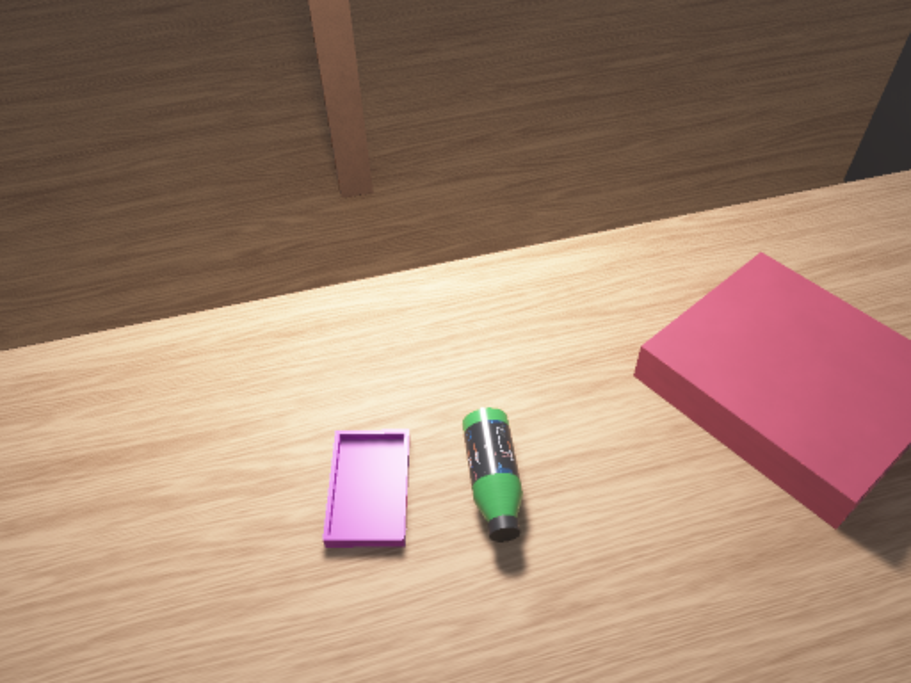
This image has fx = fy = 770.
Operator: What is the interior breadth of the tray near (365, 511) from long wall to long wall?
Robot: 3 in
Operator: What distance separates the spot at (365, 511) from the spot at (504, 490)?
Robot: 6 in
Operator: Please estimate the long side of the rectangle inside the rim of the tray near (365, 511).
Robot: 5 in
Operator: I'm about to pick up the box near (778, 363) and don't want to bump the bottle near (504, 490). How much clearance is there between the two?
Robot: 6 in
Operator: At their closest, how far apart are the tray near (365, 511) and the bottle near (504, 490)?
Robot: 2 in
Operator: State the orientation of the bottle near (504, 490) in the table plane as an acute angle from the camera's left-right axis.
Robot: 83°
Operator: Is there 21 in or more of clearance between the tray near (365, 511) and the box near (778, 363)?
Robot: nope
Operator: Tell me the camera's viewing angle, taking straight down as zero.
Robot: 40°
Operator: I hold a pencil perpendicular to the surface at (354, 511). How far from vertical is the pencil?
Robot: 0°
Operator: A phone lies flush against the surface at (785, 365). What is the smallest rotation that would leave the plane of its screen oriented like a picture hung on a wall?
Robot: 90°
